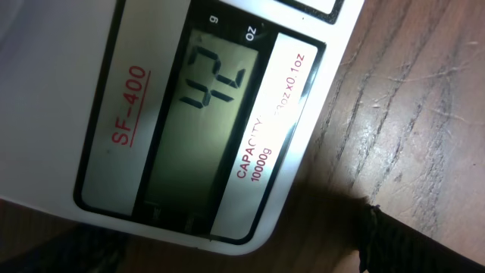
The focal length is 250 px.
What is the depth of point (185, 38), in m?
0.07
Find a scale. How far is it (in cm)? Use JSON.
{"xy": [164, 92], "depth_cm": 7.0}
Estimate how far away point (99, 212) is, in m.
0.08
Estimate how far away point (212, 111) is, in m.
0.07
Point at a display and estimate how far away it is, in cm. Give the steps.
Position in the image: (220, 61)
Opposite edges: (169, 206), (224, 40)
Size in the image = √((224 − 169)² + (206 − 40)²) = 175 px
Physical size ≈ 5.3 cm
Depth = focal length × physical size ÷ size in the image = 250 × 5.3 ÷ 175 = 7.6 cm
